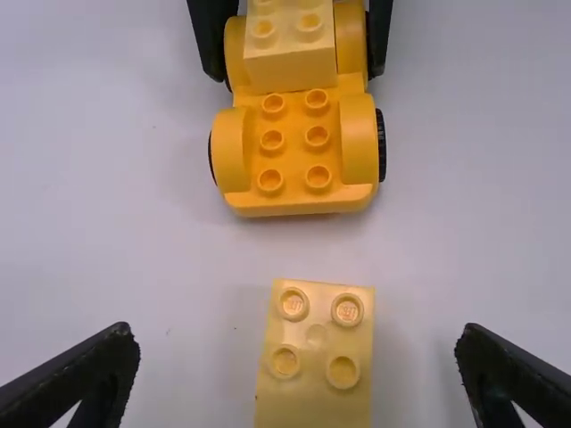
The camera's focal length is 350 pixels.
Lining my fingers up with the yellow block seen at column 314, row 374 takes a sideways move of 0.6cm right.
Looking through the wrist camera, the vertical separation between the gripper's forward line and the yellow plastic-brick car seen at column 298, row 146 is 4.0cm up.
From the lens, the yellow block seen at column 314, row 374 is about 9.8cm away.
